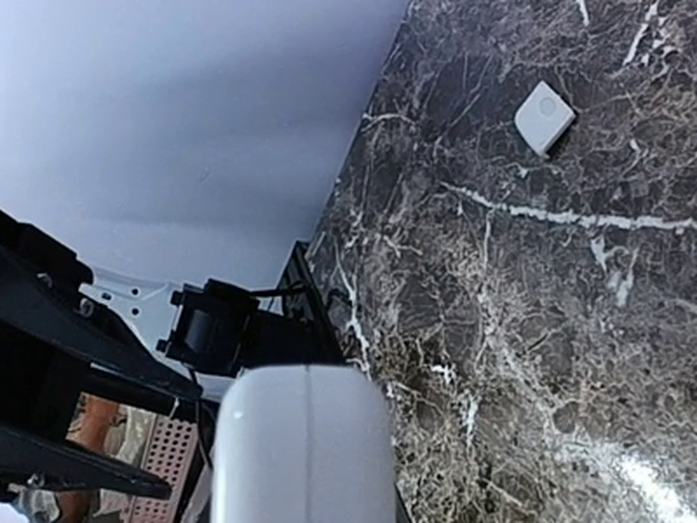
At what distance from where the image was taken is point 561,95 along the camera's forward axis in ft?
1.121

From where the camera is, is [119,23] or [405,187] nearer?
[405,187]

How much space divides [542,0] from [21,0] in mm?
578

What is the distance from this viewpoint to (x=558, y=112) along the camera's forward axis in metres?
0.335

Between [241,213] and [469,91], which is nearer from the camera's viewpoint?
[469,91]

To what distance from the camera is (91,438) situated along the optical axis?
3.617 ft

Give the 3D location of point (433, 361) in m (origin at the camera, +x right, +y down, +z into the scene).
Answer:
(0.057, 0.068, 0.399)

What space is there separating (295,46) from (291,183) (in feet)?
0.564

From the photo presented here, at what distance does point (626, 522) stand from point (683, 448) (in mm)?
39

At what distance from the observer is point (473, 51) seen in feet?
1.537

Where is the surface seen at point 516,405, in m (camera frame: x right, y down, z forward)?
(0.090, 0.078, 0.307)

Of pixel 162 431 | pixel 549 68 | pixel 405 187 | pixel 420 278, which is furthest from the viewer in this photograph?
pixel 162 431

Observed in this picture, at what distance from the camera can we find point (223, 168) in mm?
720

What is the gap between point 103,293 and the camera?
1.669ft

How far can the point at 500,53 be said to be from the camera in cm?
42.6

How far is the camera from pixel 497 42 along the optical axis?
434 millimetres

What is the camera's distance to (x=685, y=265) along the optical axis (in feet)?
0.748

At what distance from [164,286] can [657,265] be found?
0.415m

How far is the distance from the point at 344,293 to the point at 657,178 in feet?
1.212

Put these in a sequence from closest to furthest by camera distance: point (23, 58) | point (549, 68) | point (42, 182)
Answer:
point (549, 68), point (23, 58), point (42, 182)

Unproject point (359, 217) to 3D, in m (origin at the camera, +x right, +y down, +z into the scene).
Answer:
(0.012, -0.045, 0.607)

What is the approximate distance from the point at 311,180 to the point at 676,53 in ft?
1.748

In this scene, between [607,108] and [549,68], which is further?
[549,68]
